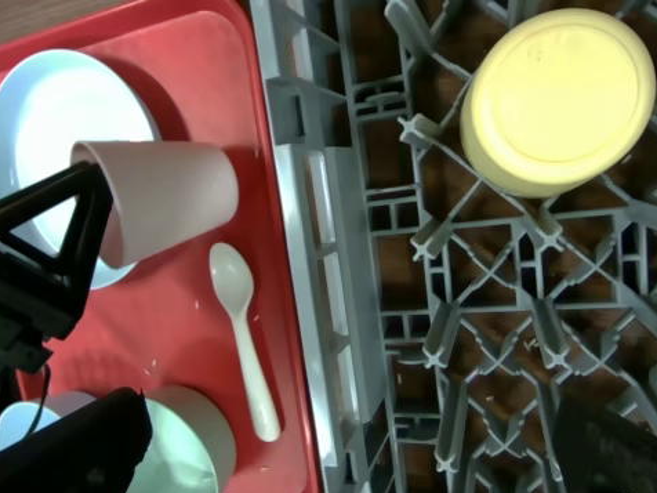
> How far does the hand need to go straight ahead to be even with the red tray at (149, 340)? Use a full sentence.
Only counting the approach direction, the red tray is forward of the fingertip plane by 23.3 cm.
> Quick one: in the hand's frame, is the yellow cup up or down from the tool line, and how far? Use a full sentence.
Seen from the wrist camera, the yellow cup sits off the gripper axis vertically, at 5.2 cm up.
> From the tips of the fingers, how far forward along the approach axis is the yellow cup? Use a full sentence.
Along the tool axis, the yellow cup sits beyond the tool tip by 8.1 cm.
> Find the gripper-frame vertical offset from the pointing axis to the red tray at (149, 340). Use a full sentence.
In the gripper's own frame, the vertical correction needed to align with the red tray at (149, 340) is 15.4 cm down.
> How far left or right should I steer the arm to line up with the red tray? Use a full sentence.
With respect to the gripper tips, the lateral displacement of the red tray is 16.5 cm left.
